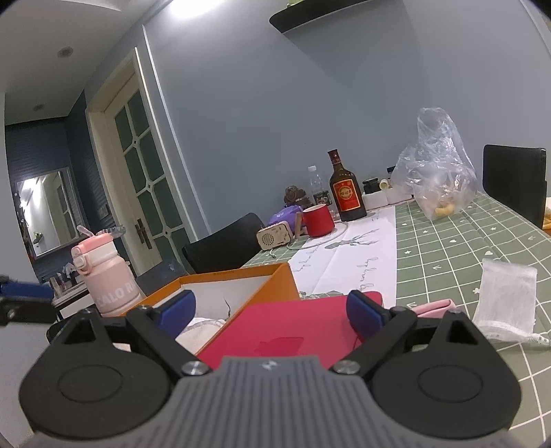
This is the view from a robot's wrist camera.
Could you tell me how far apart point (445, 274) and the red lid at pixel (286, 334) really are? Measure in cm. ~31.5 cm
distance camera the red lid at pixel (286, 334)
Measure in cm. ~15.0 cm
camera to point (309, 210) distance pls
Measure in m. ~0.798 m
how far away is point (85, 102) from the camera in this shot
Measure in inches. ~61.0 in
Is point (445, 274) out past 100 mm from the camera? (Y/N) Y
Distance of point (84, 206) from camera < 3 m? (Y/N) Y
